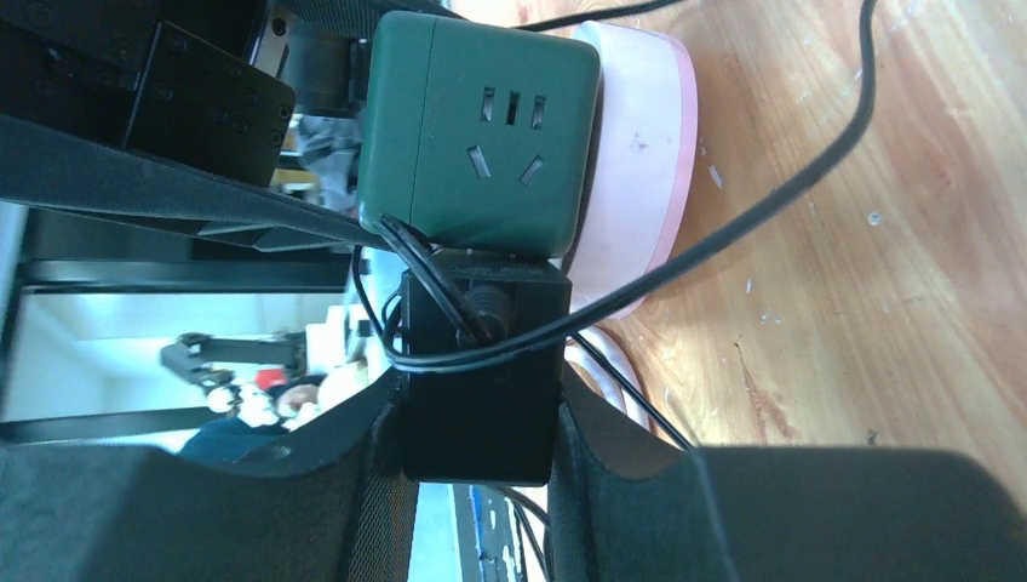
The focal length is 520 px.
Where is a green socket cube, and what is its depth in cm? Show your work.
Location: (482, 90)
Edges: (364, 119), (587, 153)
Size in the image = sqrt((587 - 364)^2 + (153 - 119)^2) = 226 px
True size: about 5.5 cm
Distance from the camera = focal length * true size / size in the image = 520 * 5.5 / 226 = 12.7 cm
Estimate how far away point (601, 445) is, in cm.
7.7
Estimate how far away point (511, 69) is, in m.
0.125
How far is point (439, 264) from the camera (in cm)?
10.5
